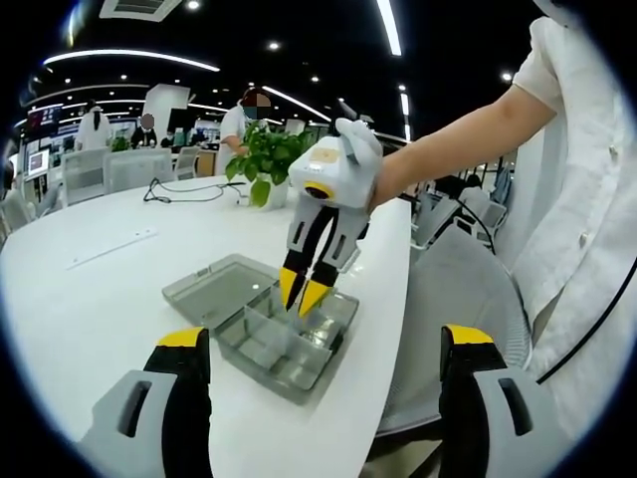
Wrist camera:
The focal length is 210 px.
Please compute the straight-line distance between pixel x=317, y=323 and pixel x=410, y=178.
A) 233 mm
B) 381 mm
A) 233 mm
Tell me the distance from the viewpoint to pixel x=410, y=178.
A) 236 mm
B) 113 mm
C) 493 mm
A) 236 mm
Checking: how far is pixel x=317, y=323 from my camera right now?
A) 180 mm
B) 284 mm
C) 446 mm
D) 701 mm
B) 284 mm
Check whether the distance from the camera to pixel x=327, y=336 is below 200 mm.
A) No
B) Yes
A) No
